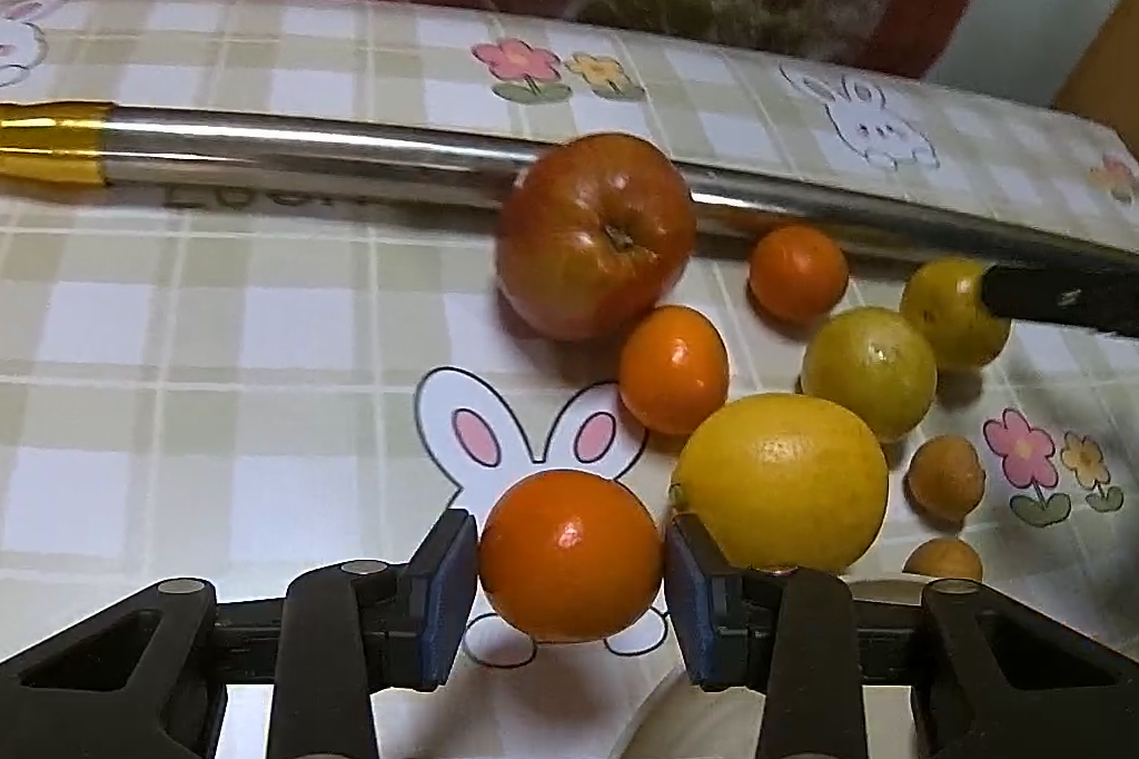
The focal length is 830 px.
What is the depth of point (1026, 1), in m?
0.966
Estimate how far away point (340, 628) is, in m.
0.089
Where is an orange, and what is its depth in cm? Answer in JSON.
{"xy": [572, 546], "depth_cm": 14.1}
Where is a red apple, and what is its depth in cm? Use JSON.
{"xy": [596, 226], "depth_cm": 23.5}
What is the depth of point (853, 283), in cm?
33.7
